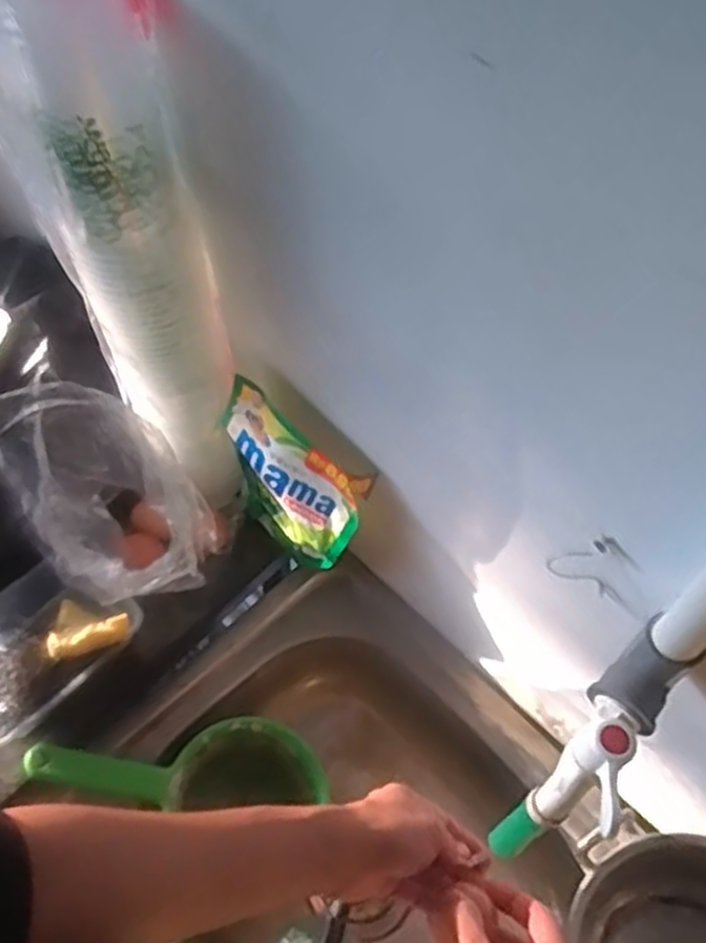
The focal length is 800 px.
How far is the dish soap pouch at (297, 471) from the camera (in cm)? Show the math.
Edge pixels: (223, 419), (356, 531)
Physical size ≈ 16.2 cm
Apparent size = √((356 - 223)² + (531 - 419)²) = 174 px
Distance = focal length × physical size / apparent size = 800 × 16.2 / 174 = 74.5 cm
